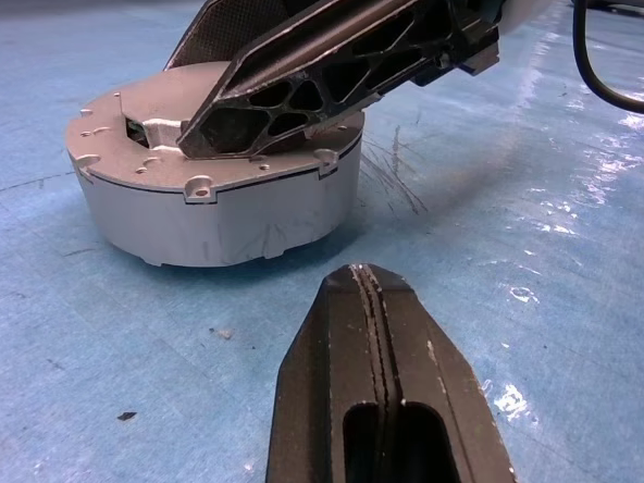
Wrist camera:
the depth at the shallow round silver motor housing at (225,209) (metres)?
about 0.111 m
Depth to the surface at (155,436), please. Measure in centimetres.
about 9.1 cm
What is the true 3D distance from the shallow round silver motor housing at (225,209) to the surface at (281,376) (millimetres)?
about 56 mm
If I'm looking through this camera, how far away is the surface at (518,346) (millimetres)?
about 116 mm
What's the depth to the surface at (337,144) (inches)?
about 4.9 in
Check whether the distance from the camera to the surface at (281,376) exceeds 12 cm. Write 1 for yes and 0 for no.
0
